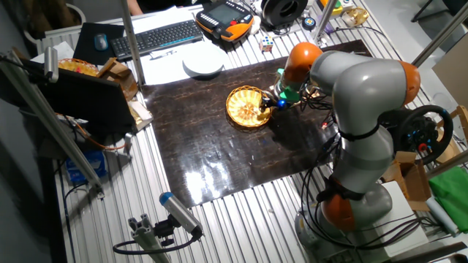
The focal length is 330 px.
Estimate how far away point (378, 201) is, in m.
0.97
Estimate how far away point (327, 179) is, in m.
1.00
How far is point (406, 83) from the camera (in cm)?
78.2
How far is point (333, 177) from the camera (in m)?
0.97
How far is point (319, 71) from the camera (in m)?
0.98
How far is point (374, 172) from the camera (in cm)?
89.1
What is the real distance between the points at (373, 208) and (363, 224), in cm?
5.4
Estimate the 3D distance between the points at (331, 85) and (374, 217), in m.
0.40
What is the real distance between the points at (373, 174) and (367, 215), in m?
0.14
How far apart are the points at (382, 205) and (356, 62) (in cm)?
42.5
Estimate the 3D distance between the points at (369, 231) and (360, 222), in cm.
5.9
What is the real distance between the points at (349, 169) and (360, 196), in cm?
8.4
